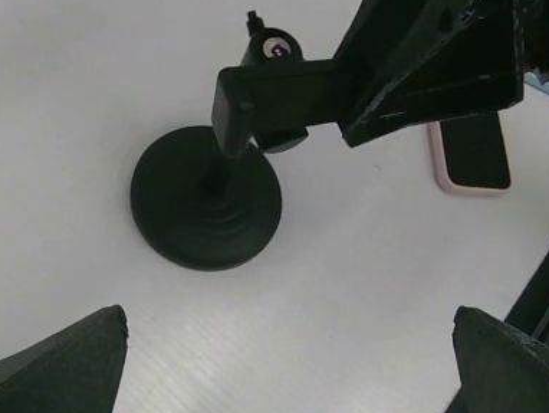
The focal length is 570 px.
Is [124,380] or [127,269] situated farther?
[127,269]

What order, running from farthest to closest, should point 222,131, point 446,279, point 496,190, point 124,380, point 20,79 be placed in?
point 496,190 > point 446,279 > point 20,79 > point 124,380 > point 222,131

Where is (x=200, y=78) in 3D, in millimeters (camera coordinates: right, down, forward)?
(-59, -102, 464)

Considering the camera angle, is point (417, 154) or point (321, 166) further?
point (417, 154)

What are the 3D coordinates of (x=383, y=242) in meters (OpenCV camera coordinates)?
(0.089, 0.030, 0.458)

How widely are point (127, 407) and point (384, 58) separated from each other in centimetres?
26.4

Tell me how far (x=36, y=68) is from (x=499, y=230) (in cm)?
40.1

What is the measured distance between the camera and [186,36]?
0.474 meters

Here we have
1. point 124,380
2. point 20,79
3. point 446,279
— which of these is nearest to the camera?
point 124,380

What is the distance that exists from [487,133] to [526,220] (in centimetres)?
8.8

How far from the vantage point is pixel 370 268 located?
0.446 metres

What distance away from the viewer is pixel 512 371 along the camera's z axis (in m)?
0.104

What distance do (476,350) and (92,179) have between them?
336 millimetres

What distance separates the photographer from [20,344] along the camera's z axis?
35.4cm

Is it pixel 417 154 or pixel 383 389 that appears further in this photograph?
pixel 417 154

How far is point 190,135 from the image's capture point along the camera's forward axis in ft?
1.393

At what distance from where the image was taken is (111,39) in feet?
1.487

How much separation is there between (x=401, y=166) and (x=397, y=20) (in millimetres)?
257

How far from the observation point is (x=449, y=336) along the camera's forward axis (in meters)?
0.445

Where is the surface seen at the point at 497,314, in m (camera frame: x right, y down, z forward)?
(0.190, 0.091, 0.466)

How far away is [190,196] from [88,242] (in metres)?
0.076

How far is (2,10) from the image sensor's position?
0.435m

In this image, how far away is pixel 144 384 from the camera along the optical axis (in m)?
0.366
